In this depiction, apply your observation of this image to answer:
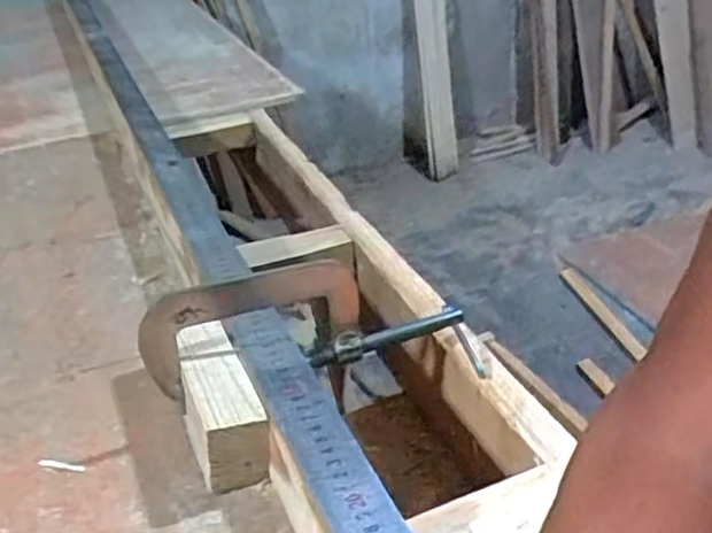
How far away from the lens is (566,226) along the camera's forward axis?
7.297 feet

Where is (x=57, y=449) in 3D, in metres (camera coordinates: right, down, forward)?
(-0.202, 0.124, 0.507)

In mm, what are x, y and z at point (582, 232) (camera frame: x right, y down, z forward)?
(662, -99, 2186)

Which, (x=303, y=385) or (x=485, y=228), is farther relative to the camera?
(x=485, y=228)

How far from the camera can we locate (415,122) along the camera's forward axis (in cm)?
232.7

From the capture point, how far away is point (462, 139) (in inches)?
100.77

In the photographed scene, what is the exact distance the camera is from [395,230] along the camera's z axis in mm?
2516

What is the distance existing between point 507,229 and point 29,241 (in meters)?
1.654

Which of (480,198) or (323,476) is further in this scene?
(480,198)

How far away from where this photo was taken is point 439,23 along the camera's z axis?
211.6cm

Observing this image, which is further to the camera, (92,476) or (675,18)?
(675,18)

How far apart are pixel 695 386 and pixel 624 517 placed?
4.5cm

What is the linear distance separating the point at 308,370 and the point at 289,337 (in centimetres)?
3.4

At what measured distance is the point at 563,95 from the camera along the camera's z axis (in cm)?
241.9

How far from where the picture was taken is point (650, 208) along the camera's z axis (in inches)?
90.82

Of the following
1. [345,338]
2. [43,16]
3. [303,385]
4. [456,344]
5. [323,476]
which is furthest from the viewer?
[43,16]

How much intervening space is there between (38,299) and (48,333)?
0.066 m

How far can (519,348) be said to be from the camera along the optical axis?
1.796 m

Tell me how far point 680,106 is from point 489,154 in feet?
2.241

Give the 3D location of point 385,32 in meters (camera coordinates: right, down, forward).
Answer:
(0.087, -0.698, 2.236)

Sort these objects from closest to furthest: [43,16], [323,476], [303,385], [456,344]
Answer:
[323,476], [303,385], [456,344], [43,16]

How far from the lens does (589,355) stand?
1.733m

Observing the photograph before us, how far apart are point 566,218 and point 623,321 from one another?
0.452 meters
